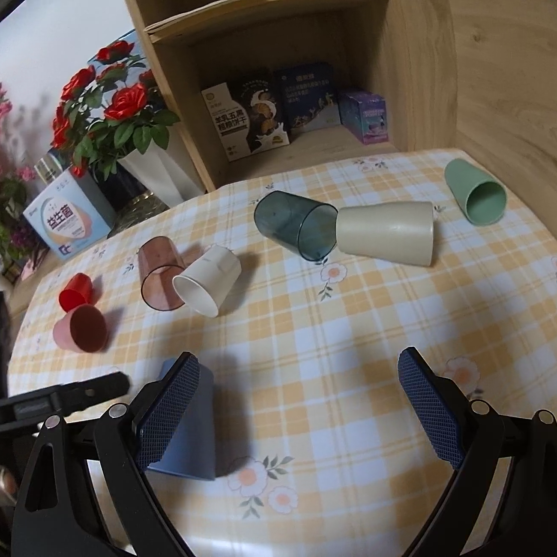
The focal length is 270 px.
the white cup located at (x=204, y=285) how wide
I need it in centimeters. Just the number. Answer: 5.4
